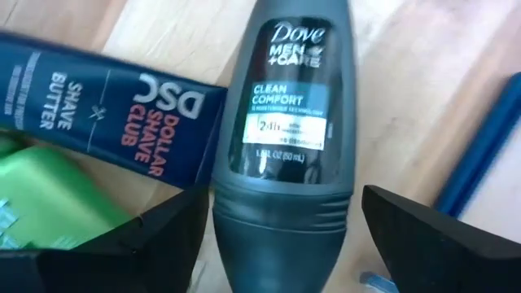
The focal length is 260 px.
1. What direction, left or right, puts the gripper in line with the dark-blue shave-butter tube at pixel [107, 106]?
From what I can see, left.
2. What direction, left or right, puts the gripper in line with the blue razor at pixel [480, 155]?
From what I can see, right.
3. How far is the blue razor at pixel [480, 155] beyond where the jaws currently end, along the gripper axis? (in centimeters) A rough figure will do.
Approximately 1 cm.
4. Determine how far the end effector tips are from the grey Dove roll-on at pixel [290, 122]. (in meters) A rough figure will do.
My estimate: 0.04 m.
